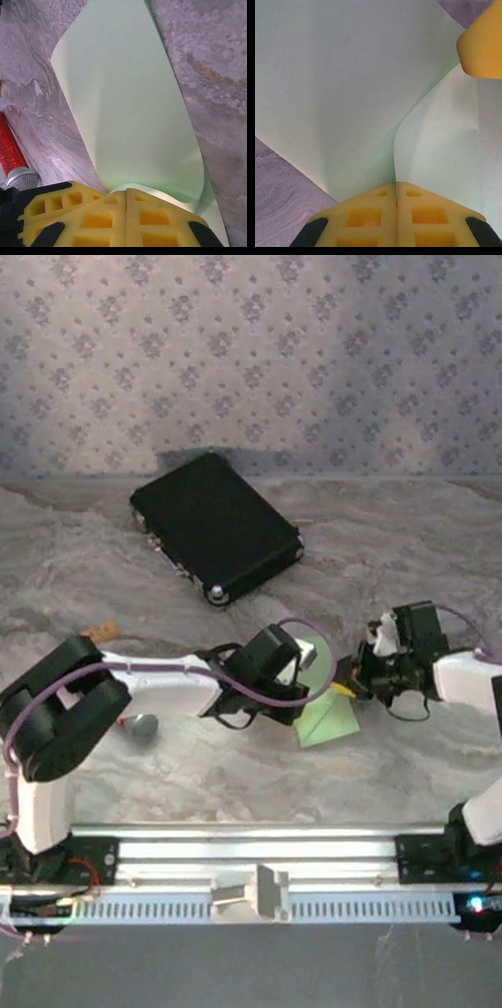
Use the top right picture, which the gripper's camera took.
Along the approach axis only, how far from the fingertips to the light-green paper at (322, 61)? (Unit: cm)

Around 1.9 cm forward.

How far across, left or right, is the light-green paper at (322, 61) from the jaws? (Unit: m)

0.030 m to the left or so.

